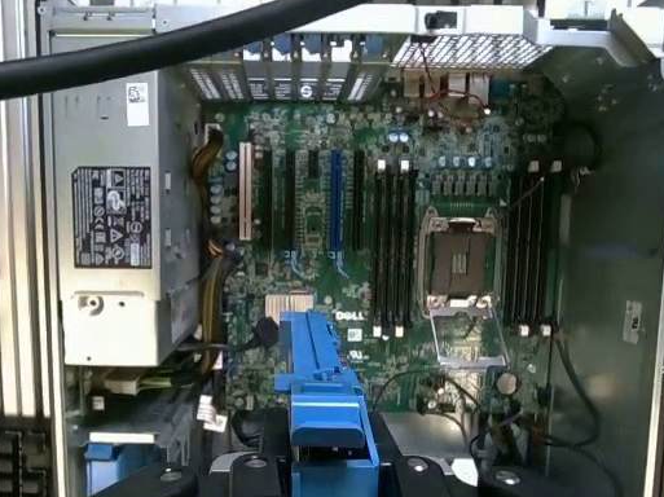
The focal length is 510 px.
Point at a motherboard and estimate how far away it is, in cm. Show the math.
Position in the image: (398, 215)
Endpoints: (231, 243), (555, 243)
Size in the image = 555 - 231 = 324 px
Physical size ~ 30.1 cm
Depth = focal length * physical size / size in the image = 510 * 30.1 / 324 = 47.4 cm
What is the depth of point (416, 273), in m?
0.475
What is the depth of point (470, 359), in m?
0.485
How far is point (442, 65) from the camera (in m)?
0.402
